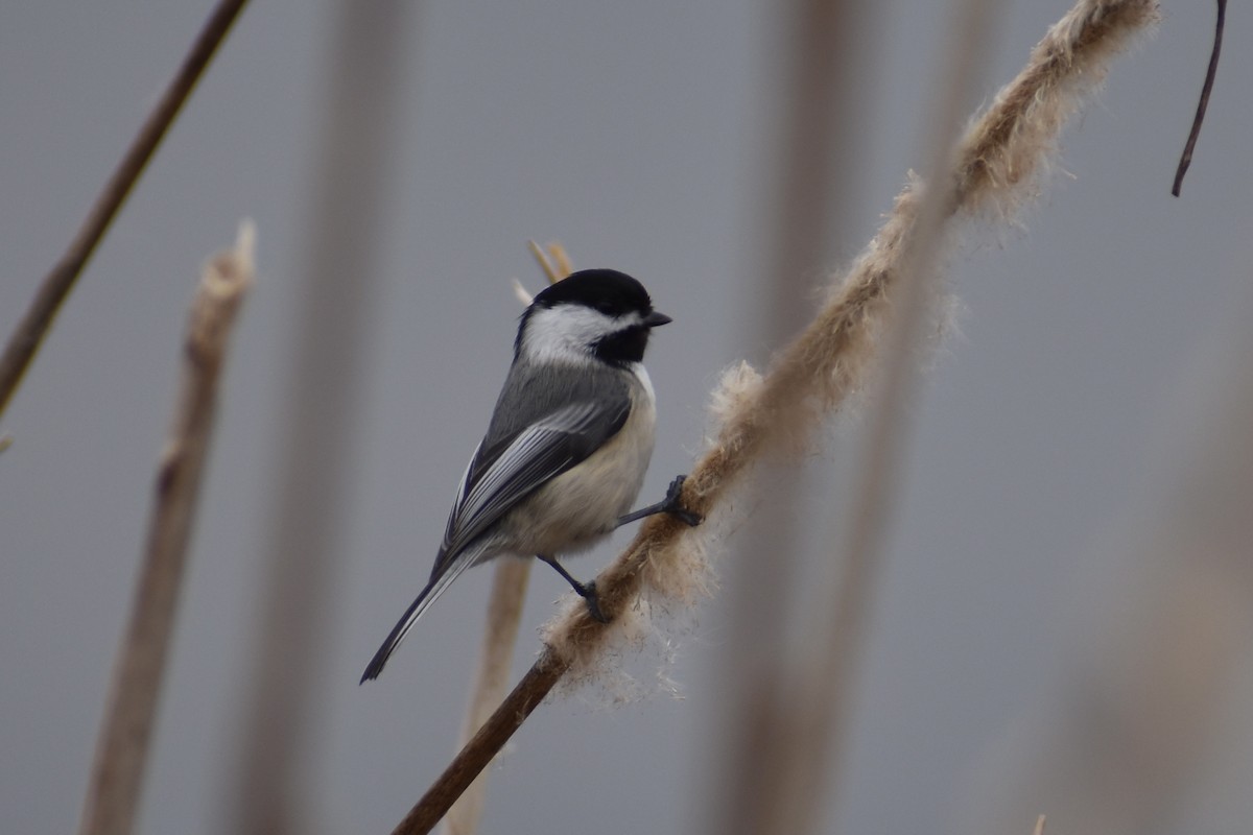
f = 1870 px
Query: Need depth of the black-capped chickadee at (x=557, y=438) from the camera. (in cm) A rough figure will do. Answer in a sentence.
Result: The estimated depth of the black-capped chickadee at (x=557, y=438) from the camera is 47 cm.
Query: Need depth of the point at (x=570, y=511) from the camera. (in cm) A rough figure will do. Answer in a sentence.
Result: The estimated depth of the point at (x=570, y=511) from the camera is 46 cm.
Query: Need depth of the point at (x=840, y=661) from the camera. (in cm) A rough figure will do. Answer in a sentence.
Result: The estimated depth of the point at (x=840, y=661) from the camera is 24 cm.
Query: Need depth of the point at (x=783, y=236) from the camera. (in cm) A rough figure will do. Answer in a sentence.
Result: The estimated depth of the point at (x=783, y=236) from the camera is 22 cm.
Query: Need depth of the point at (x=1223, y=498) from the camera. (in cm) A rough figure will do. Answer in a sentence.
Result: The estimated depth of the point at (x=1223, y=498) from the camera is 24 cm.
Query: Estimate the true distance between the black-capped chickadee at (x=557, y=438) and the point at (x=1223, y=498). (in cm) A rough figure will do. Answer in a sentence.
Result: The real-world distance between the black-capped chickadee at (x=557, y=438) and the point at (x=1223, y=498) is approximately 24 cm.
